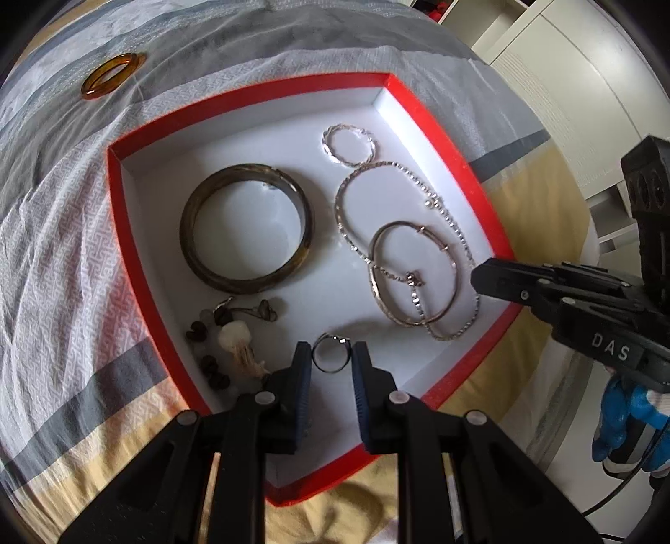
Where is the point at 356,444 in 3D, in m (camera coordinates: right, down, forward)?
(0.013, 0.084, 0.113)

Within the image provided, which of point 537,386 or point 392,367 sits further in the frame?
point 537,386

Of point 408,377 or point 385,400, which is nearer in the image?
point 385,400

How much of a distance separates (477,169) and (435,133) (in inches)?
3.21

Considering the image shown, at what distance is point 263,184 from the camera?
0.144m

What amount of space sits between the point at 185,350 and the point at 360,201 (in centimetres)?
13.3

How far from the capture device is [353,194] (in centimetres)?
16.0

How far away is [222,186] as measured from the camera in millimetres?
136

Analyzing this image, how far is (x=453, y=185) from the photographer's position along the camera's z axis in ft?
0.542

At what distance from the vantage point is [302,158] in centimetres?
15.4

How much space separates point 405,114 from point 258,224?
0.464 ft

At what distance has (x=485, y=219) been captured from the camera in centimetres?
15.5

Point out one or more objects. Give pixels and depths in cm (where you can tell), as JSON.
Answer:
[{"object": "small silver ring", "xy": [330, 352]}, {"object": "twisted silver ring", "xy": [348, 144]}, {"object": "amber bangle", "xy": [111, 75]}, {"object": "silver bangle", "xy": [413, 277]}, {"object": "dark bangle", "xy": [246, 227]}, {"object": "red box", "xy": [423, 112], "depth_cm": 15.0}]

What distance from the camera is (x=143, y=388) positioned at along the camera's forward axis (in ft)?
0.325

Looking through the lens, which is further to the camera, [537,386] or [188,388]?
[537,386]

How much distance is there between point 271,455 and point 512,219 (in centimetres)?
28.0

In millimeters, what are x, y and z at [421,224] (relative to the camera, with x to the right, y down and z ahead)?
(63, -40, 171)

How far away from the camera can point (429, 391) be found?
12.5cm
